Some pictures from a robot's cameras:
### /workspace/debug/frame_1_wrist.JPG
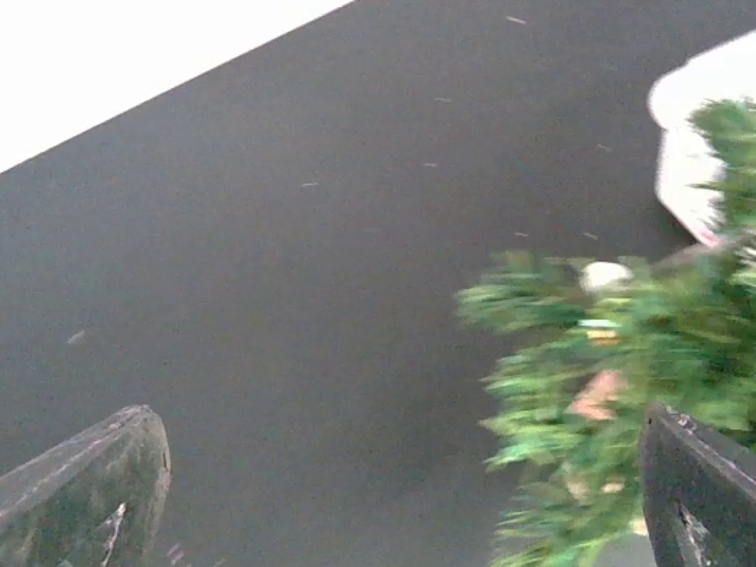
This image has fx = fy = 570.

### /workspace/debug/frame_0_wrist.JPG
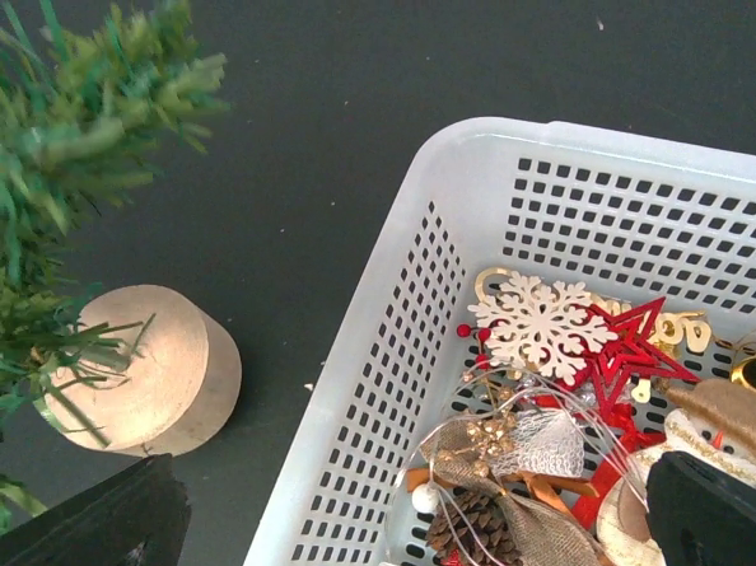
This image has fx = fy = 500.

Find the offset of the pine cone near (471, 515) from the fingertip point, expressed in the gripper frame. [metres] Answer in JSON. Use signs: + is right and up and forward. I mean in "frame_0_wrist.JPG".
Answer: {"right_m": 0.030, "up_m": -0.134, "forward_m": 0.110}
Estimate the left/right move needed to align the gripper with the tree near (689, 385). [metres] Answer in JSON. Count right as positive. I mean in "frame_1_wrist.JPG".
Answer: {"right_m": 0.077}
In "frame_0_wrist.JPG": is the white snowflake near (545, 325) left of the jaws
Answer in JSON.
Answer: {"estimate": false}
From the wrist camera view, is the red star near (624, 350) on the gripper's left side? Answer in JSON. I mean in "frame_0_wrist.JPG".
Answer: {"estimate": false}
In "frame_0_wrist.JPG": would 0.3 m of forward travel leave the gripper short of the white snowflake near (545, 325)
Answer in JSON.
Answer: {"estimate": false}
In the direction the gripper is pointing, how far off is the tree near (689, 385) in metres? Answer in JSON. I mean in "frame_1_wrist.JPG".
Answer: {"estimate_m": 0.052}
